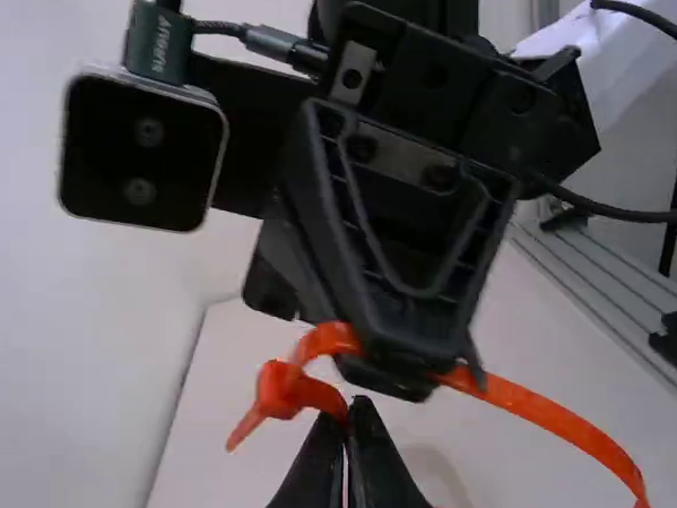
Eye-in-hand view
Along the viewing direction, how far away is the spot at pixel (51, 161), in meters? 0.612 meters
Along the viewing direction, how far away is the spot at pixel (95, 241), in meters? 0.659 meters
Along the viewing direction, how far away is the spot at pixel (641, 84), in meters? 0.239 meters
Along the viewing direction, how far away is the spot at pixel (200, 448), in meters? 0.629 meters
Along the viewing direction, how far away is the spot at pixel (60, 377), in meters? 0.511 meters
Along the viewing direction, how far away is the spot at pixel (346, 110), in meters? 0.117 meters
